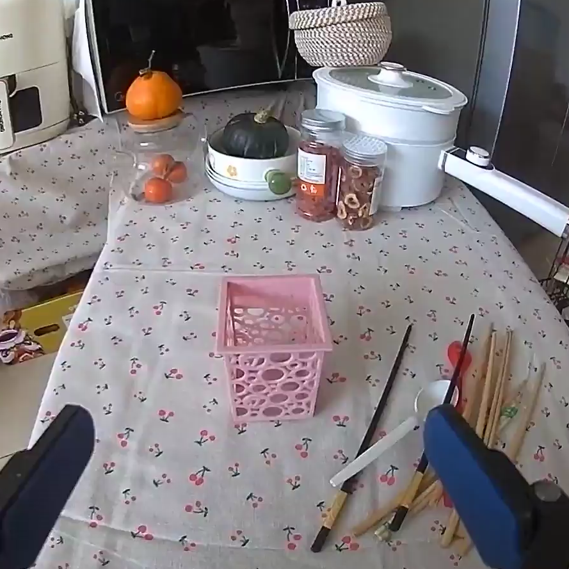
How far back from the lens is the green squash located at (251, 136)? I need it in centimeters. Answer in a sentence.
Along the camera's viewing axis, the green squash located at (251, 136) is 53.3 centimeters out.
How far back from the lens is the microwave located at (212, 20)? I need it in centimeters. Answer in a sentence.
Along the camera's viewing axis, the microwave located at (212, 20) is 54.9 centimeters out.
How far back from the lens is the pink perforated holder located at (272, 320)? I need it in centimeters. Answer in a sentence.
Along the camera's viewing axis, the pink perforated holder located at (272, 320) is 33.0 centimeters out.
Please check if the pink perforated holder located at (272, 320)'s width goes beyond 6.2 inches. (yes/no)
no
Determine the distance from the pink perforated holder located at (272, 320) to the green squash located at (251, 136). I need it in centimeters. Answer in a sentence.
The estimated distance from the green squash located at (251, 136) to the pink perforated holder located at (272, 320) is 32.3 centimeters.
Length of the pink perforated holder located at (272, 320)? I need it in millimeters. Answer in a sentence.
The real-world length of the pink perforated holder located at (272, 320) comes to approximately 117 millimeters.
